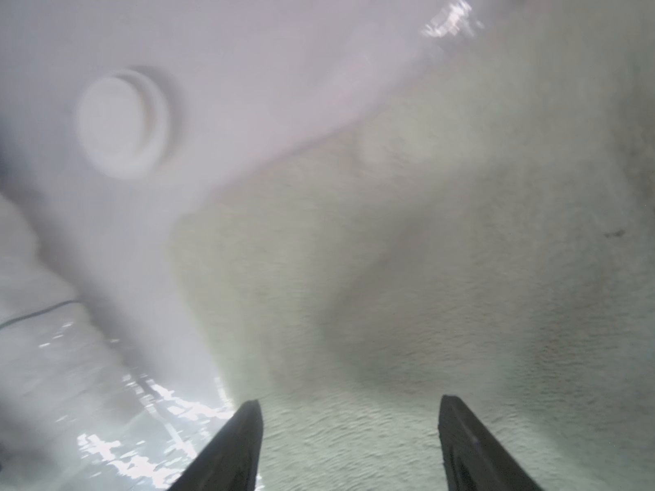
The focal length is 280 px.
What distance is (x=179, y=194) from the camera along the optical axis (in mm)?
143

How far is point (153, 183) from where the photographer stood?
14.5cm

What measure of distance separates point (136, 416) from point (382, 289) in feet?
0.508

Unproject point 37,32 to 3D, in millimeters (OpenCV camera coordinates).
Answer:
(-164, -112, 149)

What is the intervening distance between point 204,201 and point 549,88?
16.5 centimetres

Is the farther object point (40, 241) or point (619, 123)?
point (40, 241)

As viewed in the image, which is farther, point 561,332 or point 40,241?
point 40,241

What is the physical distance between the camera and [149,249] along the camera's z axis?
0.480 ft

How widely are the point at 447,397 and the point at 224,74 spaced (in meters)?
0.165

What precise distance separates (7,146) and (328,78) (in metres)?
0.191

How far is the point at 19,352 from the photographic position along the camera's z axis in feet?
0.433

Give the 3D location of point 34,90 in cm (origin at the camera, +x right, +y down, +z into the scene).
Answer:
(-16.8, -8.3, 15.0)

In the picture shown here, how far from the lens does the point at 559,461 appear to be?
0.122 meters

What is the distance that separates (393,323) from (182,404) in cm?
12.3

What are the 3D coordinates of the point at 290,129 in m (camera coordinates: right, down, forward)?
(-0.019, -0.053, 0.136)

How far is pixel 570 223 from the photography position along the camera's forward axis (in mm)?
122

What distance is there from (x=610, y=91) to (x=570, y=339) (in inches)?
3.82

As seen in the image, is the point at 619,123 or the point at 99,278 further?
the point at 99,278

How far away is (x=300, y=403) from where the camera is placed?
130 mm

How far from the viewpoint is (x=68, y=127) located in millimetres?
149

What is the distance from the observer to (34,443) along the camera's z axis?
0.141 metres
